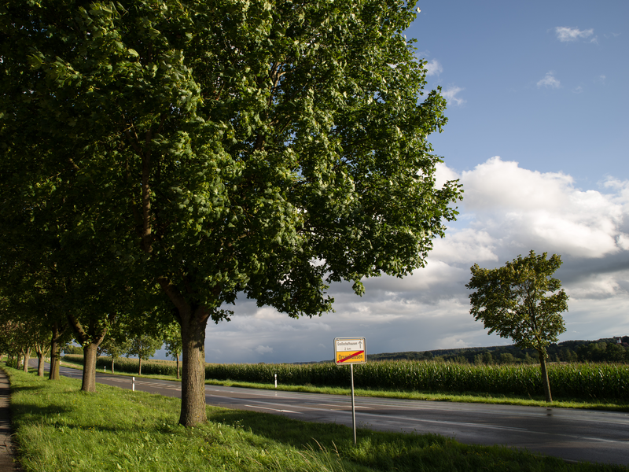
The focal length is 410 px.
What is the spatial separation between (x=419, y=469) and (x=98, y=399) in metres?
16.1

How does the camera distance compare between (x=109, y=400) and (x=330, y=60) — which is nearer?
(x=330, y=60)

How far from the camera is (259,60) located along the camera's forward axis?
9.13 m

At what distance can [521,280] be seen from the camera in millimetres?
21891

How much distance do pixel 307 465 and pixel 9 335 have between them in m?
46.5

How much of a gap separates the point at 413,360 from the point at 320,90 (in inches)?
1142

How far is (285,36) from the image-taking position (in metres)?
10.1

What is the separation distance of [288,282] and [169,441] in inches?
203

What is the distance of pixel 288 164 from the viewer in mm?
8969

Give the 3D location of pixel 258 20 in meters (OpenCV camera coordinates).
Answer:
(-1.16, -4.45, 8.55)

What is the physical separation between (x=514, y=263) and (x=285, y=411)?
1491cm

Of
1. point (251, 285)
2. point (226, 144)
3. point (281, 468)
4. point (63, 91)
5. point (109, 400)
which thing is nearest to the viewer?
point (281, 468)

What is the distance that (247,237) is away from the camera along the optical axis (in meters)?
9.17

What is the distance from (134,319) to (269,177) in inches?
574

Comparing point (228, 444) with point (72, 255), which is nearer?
point (228, 444)

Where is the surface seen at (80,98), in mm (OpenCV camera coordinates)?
(-4365, -2560, 7719)

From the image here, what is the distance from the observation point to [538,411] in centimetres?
1658

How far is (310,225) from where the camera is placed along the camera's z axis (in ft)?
36.9

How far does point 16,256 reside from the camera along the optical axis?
14.5m

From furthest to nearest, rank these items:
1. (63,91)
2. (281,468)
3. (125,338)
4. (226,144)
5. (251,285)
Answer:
(125,338) > (251,285) > (226,144) > (63,91) > (281,468)

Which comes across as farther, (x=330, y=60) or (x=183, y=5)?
(x=330, y=60)

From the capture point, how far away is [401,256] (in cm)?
1081

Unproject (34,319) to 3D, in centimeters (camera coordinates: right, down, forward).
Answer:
(-1923, 574, 2838)
